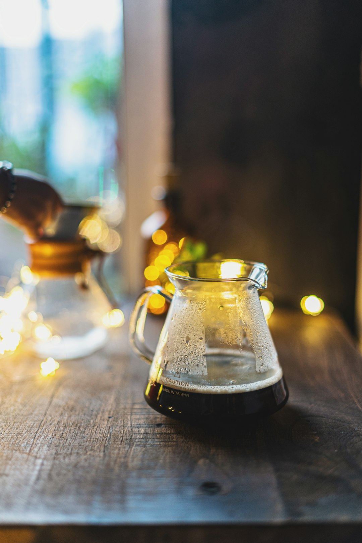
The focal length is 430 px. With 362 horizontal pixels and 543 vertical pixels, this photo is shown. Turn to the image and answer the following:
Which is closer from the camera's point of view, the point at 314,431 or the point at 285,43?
the point at 314,431

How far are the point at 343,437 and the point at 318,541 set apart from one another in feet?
0.53

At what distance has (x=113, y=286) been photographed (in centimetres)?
150

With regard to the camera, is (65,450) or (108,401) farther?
(108,401)

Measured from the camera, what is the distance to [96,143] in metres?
1.42

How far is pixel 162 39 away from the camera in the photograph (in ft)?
4.15

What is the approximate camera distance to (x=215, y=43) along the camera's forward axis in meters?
1.17

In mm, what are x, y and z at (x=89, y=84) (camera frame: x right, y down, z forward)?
(-297, -608, 1386)

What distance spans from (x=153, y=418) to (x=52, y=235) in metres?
0.38

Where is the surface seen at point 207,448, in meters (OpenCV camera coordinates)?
(0.03, 0.20, 0.48)

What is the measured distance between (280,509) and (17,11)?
1481 millimetres

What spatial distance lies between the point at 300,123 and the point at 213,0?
40 cm

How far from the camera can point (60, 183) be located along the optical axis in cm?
142

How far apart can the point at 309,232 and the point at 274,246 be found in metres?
0.10

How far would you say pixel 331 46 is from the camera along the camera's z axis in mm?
1078

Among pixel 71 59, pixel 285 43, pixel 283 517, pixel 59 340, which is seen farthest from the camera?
pixel 71 59

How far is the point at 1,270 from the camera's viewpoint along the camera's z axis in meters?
1.41

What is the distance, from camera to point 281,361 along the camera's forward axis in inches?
30.6

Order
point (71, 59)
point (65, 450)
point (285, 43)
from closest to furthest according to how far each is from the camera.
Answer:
point (65, 450) → point (285, 43) → point (71, 59)

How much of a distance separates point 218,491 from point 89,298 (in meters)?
0.47

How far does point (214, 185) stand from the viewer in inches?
48.4

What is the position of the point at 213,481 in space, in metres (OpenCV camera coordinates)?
(0.03, 0.21, 0.42)

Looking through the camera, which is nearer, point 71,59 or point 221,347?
point 221,347
